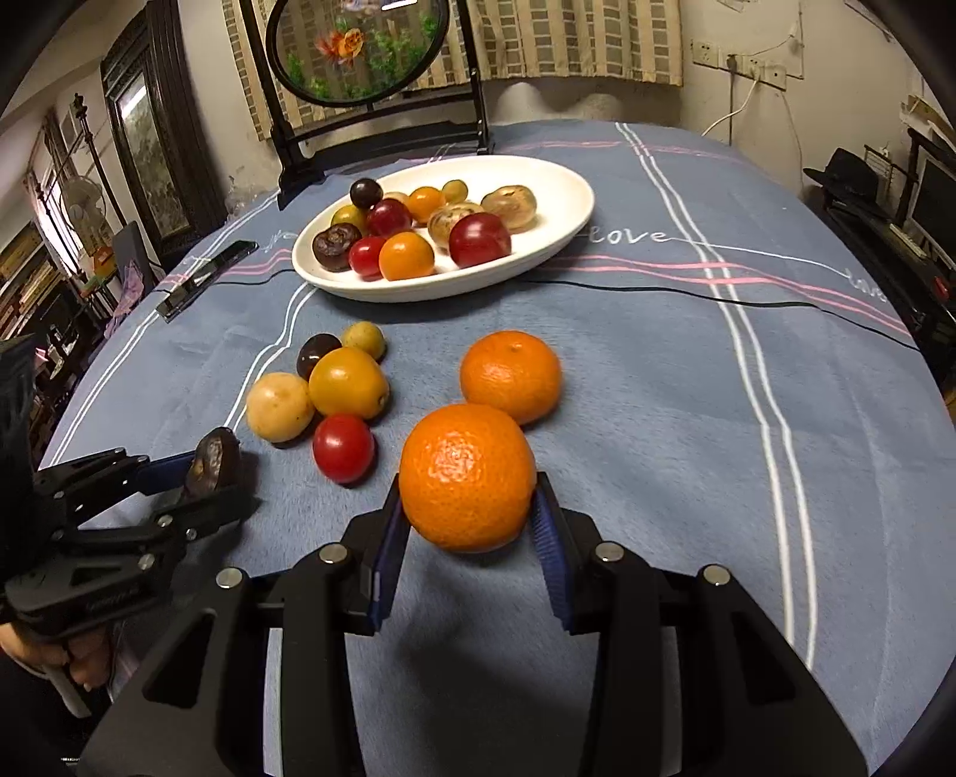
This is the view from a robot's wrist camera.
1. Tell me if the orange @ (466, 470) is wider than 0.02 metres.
Yes.
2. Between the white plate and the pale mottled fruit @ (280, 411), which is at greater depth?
The white plate.
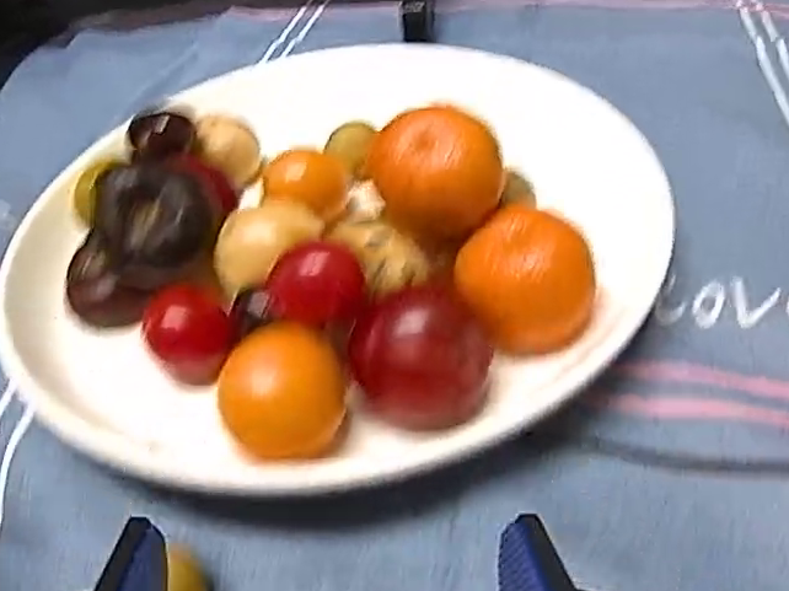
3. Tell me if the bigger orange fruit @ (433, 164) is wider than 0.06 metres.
No.
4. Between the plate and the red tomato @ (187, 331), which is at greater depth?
The plate.
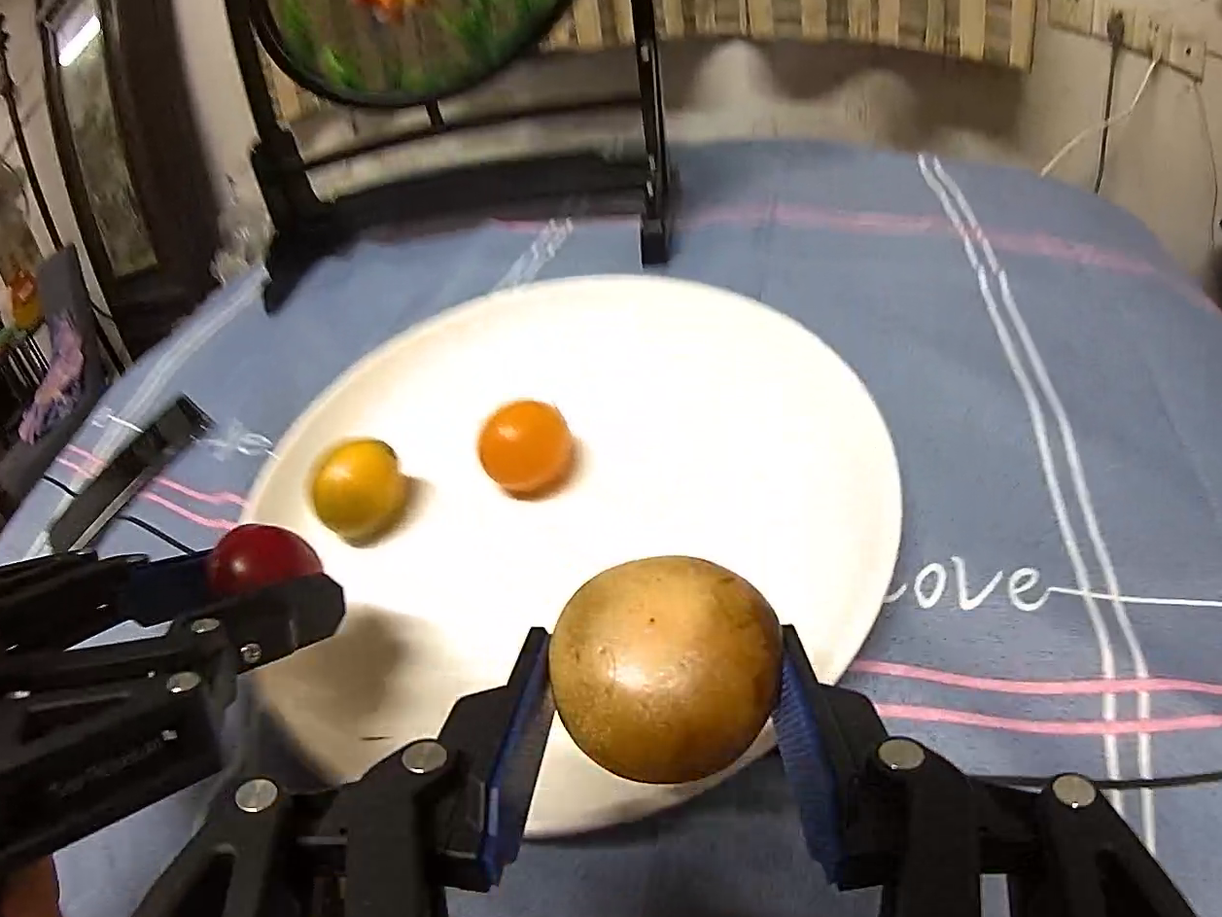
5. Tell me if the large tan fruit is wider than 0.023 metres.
Yes.
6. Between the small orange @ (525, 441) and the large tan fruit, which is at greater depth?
The small orange.
